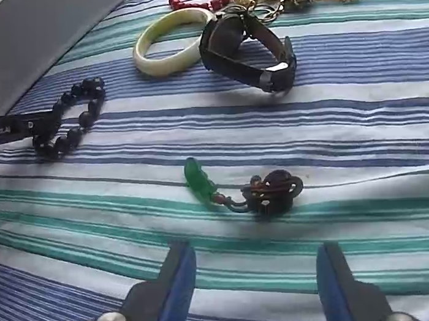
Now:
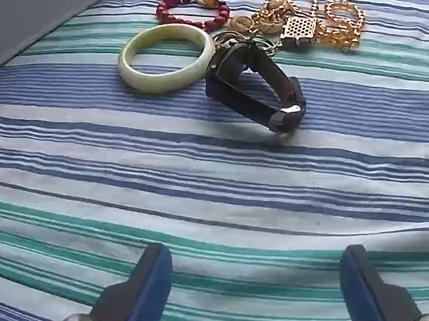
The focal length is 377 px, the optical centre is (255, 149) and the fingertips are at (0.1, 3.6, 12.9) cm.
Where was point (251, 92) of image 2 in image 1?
[246, 59]
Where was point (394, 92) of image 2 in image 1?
[398, 33]
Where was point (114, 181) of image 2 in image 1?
[128, 159]
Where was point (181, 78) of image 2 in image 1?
[186, 58]
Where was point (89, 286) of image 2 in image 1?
[105, 253]
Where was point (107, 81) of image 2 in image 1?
[126, 72]
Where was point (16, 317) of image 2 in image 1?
[47, 286]
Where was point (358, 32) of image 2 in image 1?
out of view
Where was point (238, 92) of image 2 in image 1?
[229, 61]
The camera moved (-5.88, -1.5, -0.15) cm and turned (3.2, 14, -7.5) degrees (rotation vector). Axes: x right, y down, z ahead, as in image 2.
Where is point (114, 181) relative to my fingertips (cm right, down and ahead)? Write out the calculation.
Match in image 1: (128, 159)
Lens distortion: small
With the camera's turn undone = (128, 159) rotated by (-3.2, -14, 7.5) degrees = (12, 157)
Disparity in x = 12 - 114 = -102 px
Pixels from centre = 12 - 255 = -243 px
Depth = (focal length · move right - pixels from centre · move ahead) / disparity = (377 · (-5.88) - (-243) · (-0.15)) / (-102) = (-2216.76 - 36.45) / (-102) = -2253.21 / (-102) = 22.1 cm
Right of the camera ≈ -8.7 cm
Down from the camera ≈ 2.0 cm
Offset = (right, down, depth) - fingertips = (-8.7, 2.0, 22.1) - (0.1, 3.6, 12.9) = (-8.8, -1.6, 9.2) cm
Is that point where the fingertips would close? no
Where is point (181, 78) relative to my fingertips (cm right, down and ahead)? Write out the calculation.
Match in image 1: (186, 58)
Lens distortion: small
With the camera's turn undone = (186, 58) rotated by (-3.2, -14, 7.5) degrees = (99, 59)
Disparity in x = 99 - 181 = -82 px
Pixels from centre = 99 - 255 = -156 px
Depth = (focal length · move right - pixels from centre · move ahead) / disparity = (377 · (-5.88) - (-156) · (-0.15)) / (-82) = (-2216.76 - 23.4) / (-82) = -2240.16 / (-82) = 27.3 cm
Right of the camera ≈ -5.5 cm
Down from the camera ≈ -5.3 cm
Offset = (right, down, depth) - fingertips = (-5.5, -5.3, 27.3) - (0.1, 3.6, 12.9) = (-5.6, -8.9, 14.4) cm
Is that point where the fingertips would close? no
